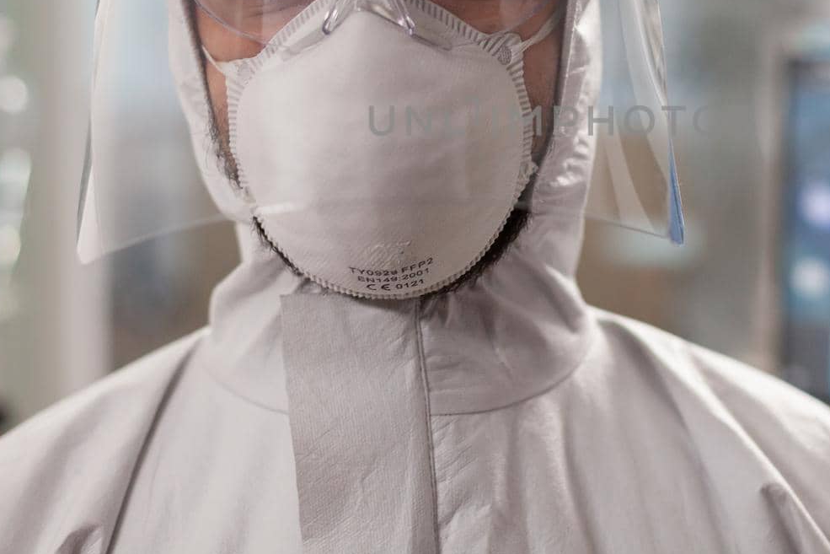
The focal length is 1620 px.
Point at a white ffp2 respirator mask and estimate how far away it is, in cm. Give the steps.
Position in the image: (381, 143)
Edge pixels: (229, 138), (532, 143)
Size in the image = sqrt((532 - 229)^2 + (143 - 138)^2) = 303 px
Actual size ≈ 12.7 cm
Distance from the camera = focal length * actual size / size in the image = 1620 * 12.7 / 303 = 67.9 cm
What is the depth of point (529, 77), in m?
0.717
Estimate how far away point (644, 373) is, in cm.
77.7
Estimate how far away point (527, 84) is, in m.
0.715
